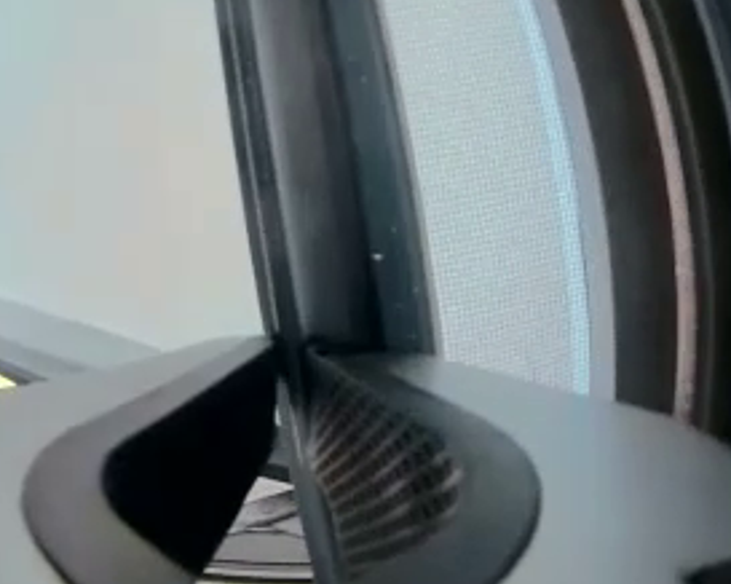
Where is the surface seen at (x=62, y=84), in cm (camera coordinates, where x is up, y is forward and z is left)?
(16.9, 26.7, 27.4)

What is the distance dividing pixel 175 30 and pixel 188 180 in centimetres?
11.0

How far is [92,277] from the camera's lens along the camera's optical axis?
314 mm

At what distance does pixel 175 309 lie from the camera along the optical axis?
0.29 m

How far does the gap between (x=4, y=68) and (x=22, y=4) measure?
78 millimetres

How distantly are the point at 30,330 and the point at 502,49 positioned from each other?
19.98 inches

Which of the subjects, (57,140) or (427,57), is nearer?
(427,57)

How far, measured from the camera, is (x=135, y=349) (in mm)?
314

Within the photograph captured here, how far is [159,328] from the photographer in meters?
0.30

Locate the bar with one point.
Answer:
[290,81]

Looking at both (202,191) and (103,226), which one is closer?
(202,191)

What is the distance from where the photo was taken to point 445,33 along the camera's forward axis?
187mm

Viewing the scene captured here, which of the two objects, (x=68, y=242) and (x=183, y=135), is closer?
(x=183, y=135)

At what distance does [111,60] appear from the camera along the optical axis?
245mm

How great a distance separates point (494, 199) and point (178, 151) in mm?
208

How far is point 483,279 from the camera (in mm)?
227

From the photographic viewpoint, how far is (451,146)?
0.682ft

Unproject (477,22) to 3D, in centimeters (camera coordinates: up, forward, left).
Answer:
(13.5, 18.1, -6.6)
